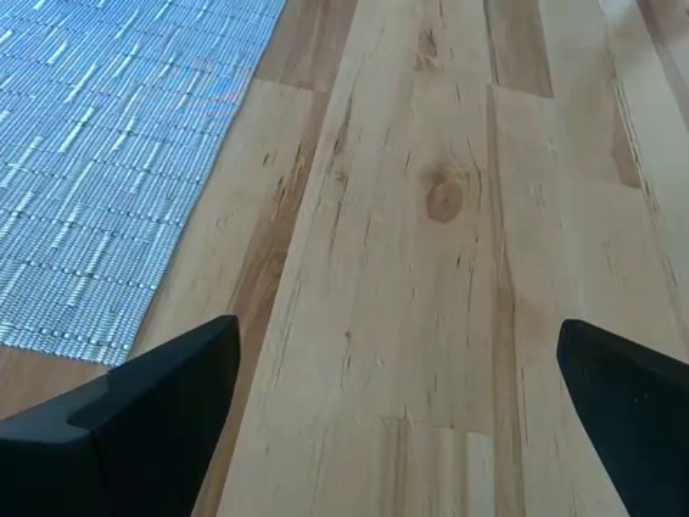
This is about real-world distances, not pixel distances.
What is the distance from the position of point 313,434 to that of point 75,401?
0.10m

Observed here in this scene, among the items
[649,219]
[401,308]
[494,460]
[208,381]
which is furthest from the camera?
[649,219]

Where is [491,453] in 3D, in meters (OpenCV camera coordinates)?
(0.053, 0.069, 0.162)

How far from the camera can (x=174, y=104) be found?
0.24 meters

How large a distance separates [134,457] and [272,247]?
13.6 centimetres

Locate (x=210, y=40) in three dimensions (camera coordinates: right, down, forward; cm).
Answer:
(-7.7, -12.5, 27.0)

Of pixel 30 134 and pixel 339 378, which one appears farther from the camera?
pixel 30 134

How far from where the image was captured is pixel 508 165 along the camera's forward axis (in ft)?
0.80

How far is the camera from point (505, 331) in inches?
7.45

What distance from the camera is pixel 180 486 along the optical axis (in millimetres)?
81

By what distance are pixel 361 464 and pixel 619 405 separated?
0.314 feet

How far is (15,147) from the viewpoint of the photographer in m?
0.21

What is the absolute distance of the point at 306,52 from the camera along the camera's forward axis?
275 millimetres

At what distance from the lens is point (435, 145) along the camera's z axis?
244 mm

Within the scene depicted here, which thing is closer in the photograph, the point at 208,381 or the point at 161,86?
the point at 208,381

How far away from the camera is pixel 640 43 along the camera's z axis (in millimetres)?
331

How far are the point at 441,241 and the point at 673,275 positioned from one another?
116mm

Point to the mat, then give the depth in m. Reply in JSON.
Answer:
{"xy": [46, 158], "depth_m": 0.210}
